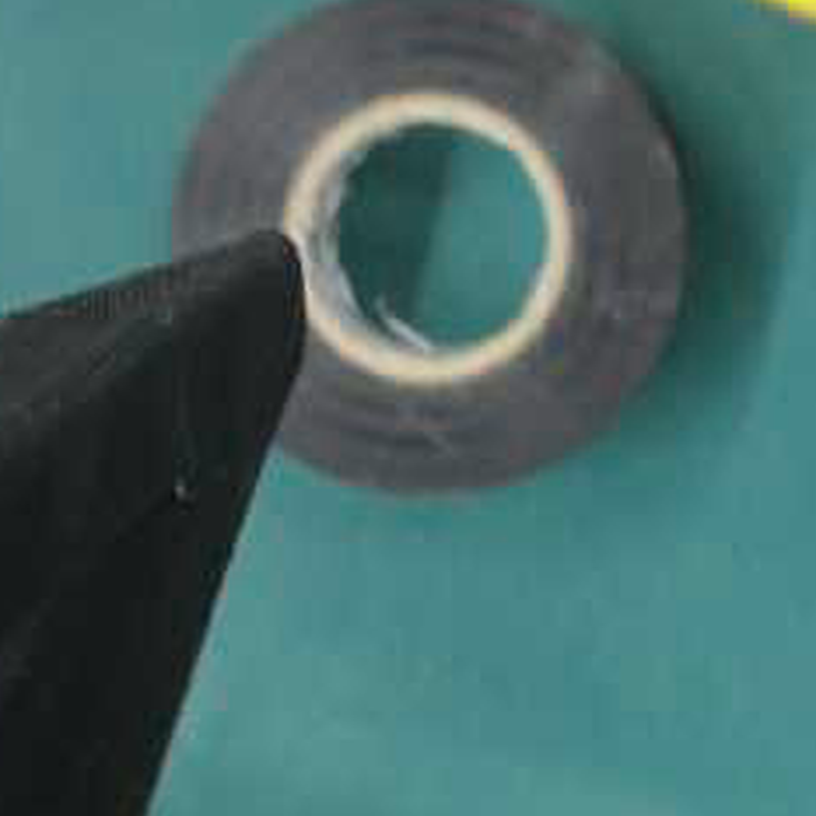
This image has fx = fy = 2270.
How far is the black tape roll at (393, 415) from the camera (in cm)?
28.3
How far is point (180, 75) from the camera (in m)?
0.30
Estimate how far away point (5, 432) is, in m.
0.11
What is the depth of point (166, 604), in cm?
13.1
